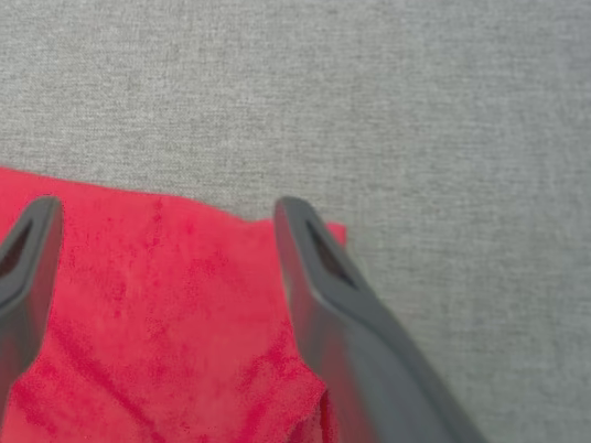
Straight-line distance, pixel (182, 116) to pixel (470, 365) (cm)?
12.5 centimetres
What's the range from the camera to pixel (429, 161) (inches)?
7.8 inches
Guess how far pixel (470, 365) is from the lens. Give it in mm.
185 millimetres
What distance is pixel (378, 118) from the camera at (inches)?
7.9 inches
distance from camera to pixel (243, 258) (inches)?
7.1 inches
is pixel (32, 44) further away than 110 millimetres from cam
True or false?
true
